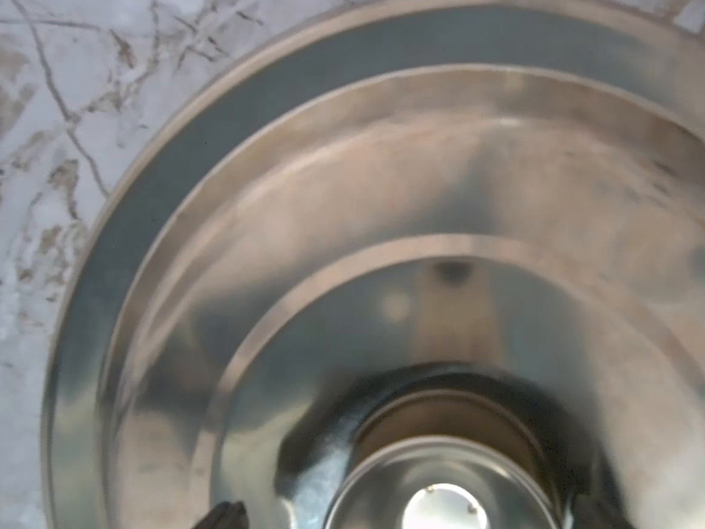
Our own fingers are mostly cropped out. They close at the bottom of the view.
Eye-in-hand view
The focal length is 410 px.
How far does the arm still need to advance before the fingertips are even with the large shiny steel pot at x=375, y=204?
4.1 centimetres
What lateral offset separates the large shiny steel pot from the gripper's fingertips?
left: 1.1 centimetres
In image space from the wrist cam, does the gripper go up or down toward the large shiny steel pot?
up
